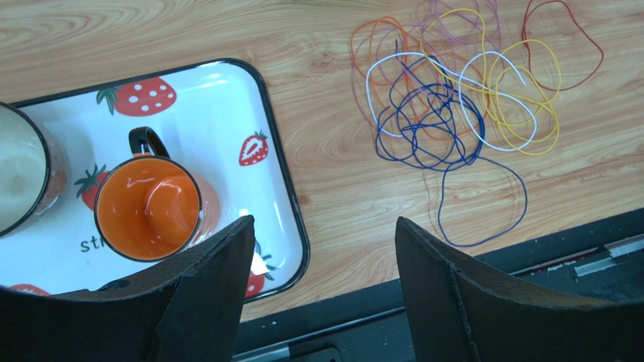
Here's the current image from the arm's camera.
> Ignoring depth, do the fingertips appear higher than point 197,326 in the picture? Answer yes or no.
Yes.
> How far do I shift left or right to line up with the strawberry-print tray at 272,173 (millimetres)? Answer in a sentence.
For the fingers to line up with the strawberry-print tray at 272,173, the hand should shift 62 millimeters to the left.
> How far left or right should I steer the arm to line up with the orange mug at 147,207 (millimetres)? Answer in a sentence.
The lateral offset of the orange mug at 147,207 from the gripper fingertips is 189 millimeters to the left.
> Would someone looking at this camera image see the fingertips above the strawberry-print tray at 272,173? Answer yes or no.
No.
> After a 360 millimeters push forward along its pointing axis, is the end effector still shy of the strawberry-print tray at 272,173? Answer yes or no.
no
